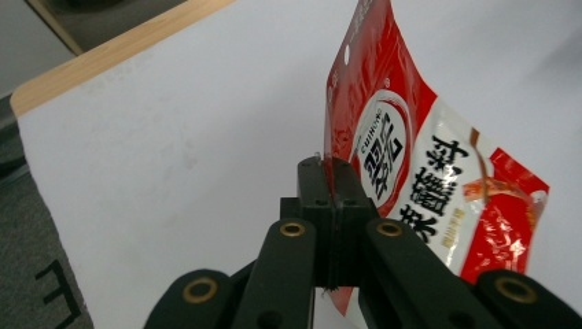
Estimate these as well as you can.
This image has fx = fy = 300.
The point at 96,137 and the point at 328,211 differ in depth, and the closer of them is the point at 328,211.
The point at 306,119 has a depth from the camera of 287 millimetres.
The distance between the lens and the point at 298,85 is 311 millimetres.
The distance between the camera and the point at 207,70 comes out to 334 millimetres.
